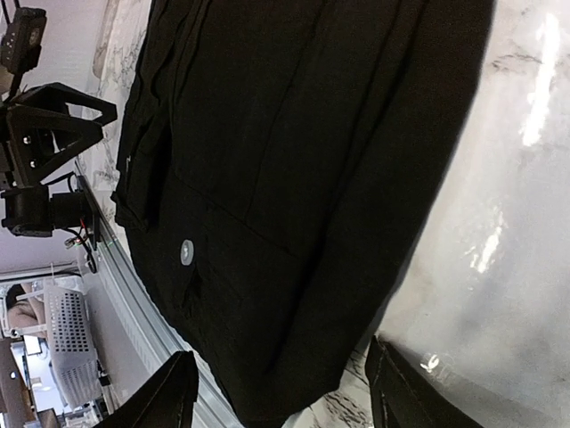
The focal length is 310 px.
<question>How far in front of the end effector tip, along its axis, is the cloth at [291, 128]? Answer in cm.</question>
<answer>approx. 4.7 centimetres</answer>
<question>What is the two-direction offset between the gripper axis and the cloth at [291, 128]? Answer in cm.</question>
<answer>0.4 centimetres right, then 6.8 centimetres up</answer>
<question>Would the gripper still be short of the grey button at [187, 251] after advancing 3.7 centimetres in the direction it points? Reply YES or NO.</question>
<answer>YES</answer>
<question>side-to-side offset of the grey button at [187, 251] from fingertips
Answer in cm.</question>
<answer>5.0 centimetres left</answer>
